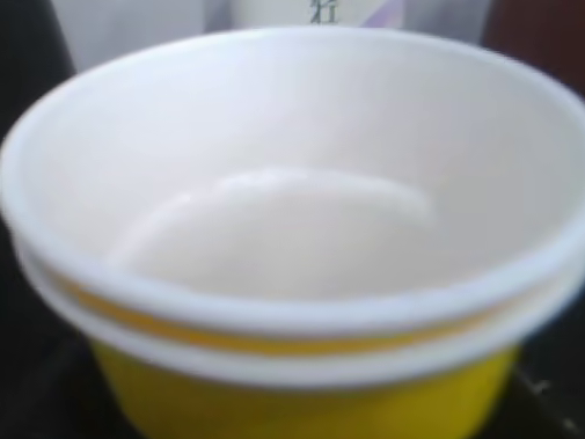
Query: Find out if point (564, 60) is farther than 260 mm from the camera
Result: no
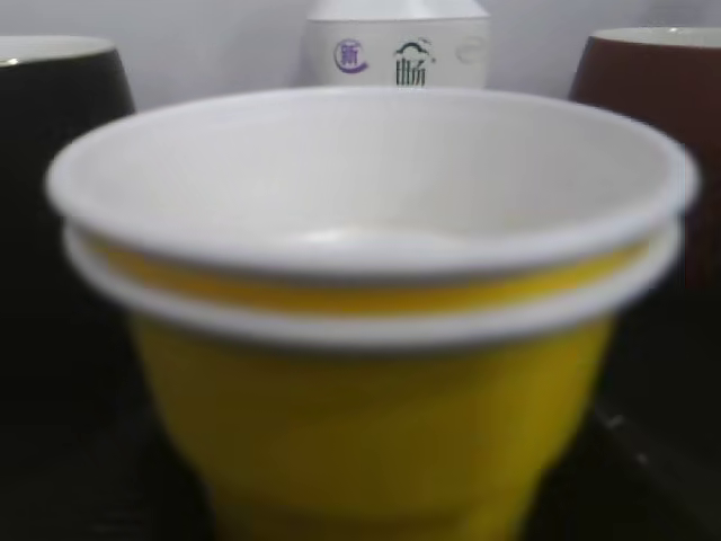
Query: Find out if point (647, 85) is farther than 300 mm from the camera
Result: no
